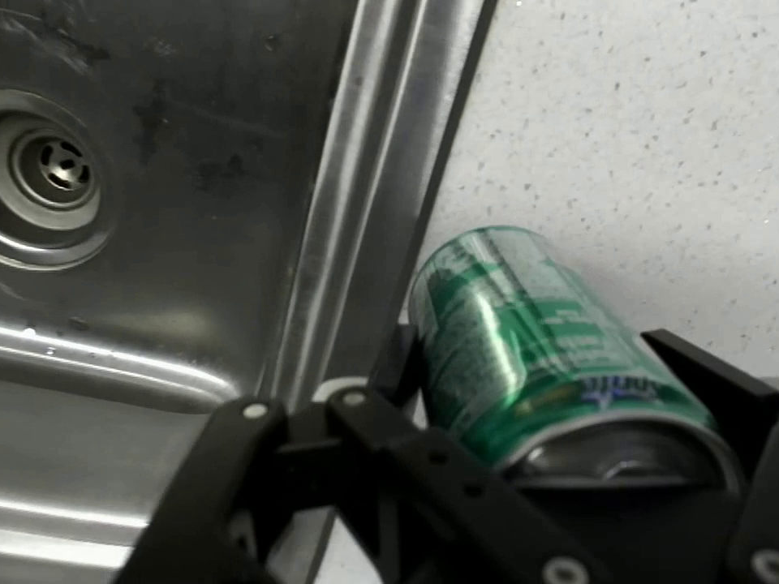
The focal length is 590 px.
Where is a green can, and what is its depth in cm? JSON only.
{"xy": [551, 390], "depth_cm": 11.3}
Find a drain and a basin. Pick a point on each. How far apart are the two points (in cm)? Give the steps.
Drain: pixel (13, 161), depth ≈ 39.5 cm
Basin: pixel (169, 161), depth ≈ 37.1 cm
Difference across the image ≈ 11.4 cm
Depth difference = 39.5 − 37.1 = 2.4 cm
Distance = √(difference across the image² + depth difference²) = √(11.4² + 2.4²) = 11.6 cm
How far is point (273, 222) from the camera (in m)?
0.385
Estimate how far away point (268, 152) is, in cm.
36.8
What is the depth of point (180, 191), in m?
0.379
